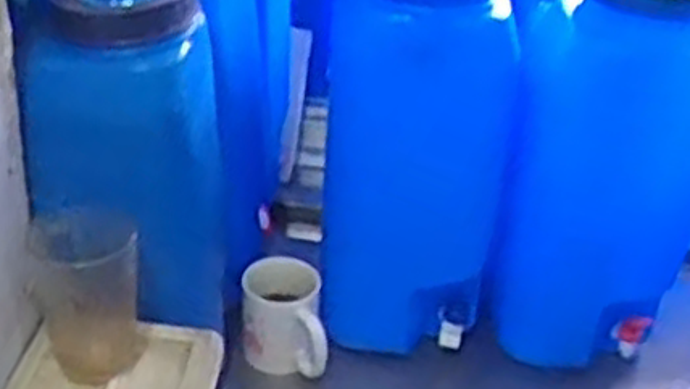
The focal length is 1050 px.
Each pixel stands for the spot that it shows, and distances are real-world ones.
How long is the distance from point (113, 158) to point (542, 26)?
469 mm

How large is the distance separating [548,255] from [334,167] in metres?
0.360

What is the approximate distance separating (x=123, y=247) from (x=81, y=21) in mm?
188

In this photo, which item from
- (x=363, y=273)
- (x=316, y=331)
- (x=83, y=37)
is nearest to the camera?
(x=83, y=37)

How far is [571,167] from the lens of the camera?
1.274 meters

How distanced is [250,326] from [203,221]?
167 millimetres

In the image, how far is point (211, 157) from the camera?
101.7 centimetres

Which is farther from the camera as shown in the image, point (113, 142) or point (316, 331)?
point (316, 331)

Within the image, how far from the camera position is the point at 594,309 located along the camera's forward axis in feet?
5.088

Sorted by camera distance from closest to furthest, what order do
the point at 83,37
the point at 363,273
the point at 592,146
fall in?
the point at 83,37 < the point at 592,146 < the point at 363,273

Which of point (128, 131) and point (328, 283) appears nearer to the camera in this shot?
point (128, 131)

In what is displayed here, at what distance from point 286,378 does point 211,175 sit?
0.828 feet

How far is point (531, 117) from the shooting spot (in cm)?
116.5

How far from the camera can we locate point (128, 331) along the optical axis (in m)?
0.896

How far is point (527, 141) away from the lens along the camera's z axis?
1.213 meters

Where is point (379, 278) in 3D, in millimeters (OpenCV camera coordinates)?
(46, 113, 1417)

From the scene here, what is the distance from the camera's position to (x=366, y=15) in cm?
100.1

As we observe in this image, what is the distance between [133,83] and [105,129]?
46mm

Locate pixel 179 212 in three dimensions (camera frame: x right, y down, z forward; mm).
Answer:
(-155, 17, 978)

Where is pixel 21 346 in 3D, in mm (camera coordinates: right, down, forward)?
(-281, 132, 893)

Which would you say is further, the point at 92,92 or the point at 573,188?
the point at 573,188

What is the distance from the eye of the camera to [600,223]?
54.73 inches

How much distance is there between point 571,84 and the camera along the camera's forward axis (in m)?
1.103
